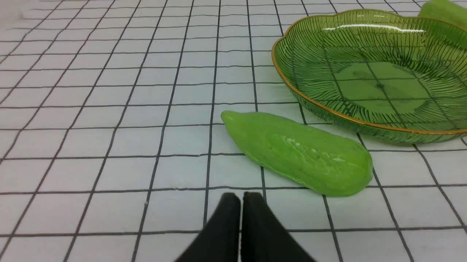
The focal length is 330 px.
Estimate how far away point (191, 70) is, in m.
0.41
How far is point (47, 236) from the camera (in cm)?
24.0
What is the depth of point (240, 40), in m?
0.47
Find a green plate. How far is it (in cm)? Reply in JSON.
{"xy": [291, 65], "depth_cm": 39.1}
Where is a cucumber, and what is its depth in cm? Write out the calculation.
Position in the image: (299, 154)
Edges: (227, 131), (372, 178)
Size in pixels = √((372 - 227)² + (178 - 131)²) = 152 px
Actual size ≈ 12.0 cm
Distance = focal length × actual size / size in pixels = 330 × 12.0 / 152 = 26.1 cm
